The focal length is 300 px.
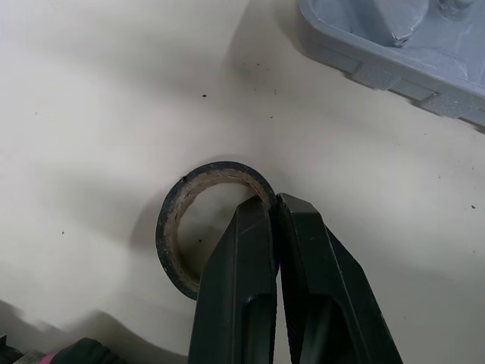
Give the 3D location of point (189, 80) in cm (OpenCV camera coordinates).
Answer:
(-1.9, -3.5, 10.4)

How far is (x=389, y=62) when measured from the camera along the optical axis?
0.089m

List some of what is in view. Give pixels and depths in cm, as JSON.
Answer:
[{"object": "tool case", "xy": [394, 52], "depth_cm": 8.8}, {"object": "tape roll", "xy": [171, 227], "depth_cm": 9.2}]

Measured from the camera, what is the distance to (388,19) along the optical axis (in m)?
0.095

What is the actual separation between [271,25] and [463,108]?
2.77 inches

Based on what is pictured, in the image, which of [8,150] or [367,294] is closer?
[367,294]

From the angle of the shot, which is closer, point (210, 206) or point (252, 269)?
point (252, 269)

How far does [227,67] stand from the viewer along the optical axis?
104mm

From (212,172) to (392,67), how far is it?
2.55 inches

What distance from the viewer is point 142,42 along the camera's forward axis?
0.106 m

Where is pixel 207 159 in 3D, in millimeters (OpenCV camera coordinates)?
(-12, -7, 100)

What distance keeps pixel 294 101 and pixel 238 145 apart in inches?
0.98

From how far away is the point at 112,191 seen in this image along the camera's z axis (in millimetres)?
99

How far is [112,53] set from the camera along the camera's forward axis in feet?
0.345

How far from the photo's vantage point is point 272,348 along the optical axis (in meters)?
0.063

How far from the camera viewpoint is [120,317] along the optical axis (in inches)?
3.69

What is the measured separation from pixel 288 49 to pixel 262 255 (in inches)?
2.95
